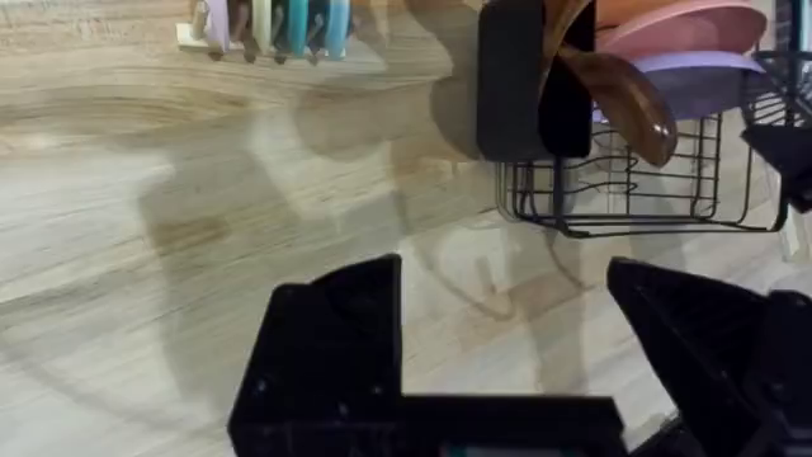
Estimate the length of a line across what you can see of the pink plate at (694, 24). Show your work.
Physical size ~ 14.6 cm
Edges: (604, 33), (765, 23)
Size in pixels = sqrt((765 - 604)**2 + (33 - 23)**2) = 161 px
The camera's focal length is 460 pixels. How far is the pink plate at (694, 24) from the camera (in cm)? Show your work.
Depth = focal length * physical size / size in pixels = 460 * 14.6 / 161 = 41.7 cm
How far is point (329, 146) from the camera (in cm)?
40.4
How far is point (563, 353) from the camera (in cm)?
55.2
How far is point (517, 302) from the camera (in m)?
0.514
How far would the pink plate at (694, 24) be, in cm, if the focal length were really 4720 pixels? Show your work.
Depth = focal length * physical size / size in pixels = 4720 * 14.6 / 161 = 428.0 cm
